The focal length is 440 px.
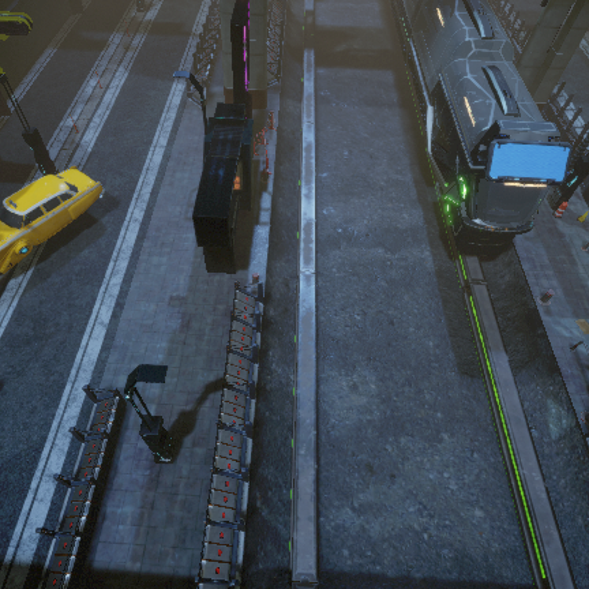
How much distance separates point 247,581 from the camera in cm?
1153

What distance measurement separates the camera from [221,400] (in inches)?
496

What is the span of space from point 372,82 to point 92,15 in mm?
19527

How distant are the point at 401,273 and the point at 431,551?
32.4 feet

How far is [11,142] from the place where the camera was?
2007 cm

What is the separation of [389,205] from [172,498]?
1530 cm

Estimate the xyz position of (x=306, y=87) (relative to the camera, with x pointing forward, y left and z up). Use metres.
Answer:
(24.84, -0.61, 12.03)

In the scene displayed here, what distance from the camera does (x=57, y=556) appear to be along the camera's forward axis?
10804 millimetres

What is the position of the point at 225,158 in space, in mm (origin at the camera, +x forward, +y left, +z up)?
(14668, 2403, 4697)

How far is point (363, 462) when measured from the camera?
14166 millimetres

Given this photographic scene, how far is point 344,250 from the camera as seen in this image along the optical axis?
19.0 meters

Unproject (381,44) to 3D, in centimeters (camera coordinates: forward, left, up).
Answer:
(2978, -589, 1732)

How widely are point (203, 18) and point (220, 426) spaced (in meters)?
28.0

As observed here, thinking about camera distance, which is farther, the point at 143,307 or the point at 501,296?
the point at 501,296

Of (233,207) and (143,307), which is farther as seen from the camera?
(233,207)

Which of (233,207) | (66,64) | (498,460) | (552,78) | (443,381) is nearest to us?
(498,460)

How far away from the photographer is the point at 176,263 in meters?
16.6

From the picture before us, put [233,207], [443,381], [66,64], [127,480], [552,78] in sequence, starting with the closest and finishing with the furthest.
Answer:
[127,480]
[443,381]
[233,207]
[552,78]
[66,64]

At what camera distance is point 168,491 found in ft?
40.1

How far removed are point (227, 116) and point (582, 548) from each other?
1746cm

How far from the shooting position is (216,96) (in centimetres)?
2327

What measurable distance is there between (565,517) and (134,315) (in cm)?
1478

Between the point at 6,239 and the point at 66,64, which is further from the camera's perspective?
the point at 66,64
